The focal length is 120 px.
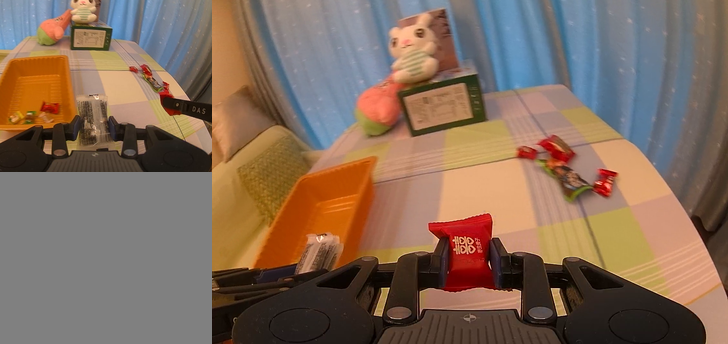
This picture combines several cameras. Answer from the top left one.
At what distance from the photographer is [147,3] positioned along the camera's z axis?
705 millimetres

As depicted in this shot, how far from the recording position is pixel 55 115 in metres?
0.28

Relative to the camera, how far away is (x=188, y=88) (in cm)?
108.3

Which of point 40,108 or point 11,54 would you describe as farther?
point 11,54

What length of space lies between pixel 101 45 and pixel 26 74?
0.39 meters

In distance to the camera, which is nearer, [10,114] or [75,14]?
[10,114]

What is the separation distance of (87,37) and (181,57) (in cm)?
94.4

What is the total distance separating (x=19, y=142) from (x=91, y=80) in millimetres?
367

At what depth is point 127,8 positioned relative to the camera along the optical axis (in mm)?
772

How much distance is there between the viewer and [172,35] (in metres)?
0.85

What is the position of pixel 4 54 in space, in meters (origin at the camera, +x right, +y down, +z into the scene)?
(-0.931, -0.310, 0.793)

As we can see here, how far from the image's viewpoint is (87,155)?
0.186 ft

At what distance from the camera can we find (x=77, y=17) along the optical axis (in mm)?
484

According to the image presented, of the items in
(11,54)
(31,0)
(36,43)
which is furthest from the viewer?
(31,0)

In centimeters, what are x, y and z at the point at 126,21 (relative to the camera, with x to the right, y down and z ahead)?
(16.8, -50.4, 83.9)

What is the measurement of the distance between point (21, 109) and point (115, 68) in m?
0.39

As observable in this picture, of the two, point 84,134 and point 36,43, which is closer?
point 84,134

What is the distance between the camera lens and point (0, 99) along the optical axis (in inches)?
8.51

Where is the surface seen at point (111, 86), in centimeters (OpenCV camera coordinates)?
(1.8, 0.0, 41.7)

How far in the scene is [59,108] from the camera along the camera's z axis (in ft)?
0.98

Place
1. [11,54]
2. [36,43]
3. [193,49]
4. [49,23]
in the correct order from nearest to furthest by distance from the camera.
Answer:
[11,54], [49,23], [36,43], [193,49]

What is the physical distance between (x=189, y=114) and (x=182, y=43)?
3.472 feet

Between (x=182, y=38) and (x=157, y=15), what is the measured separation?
321 mm
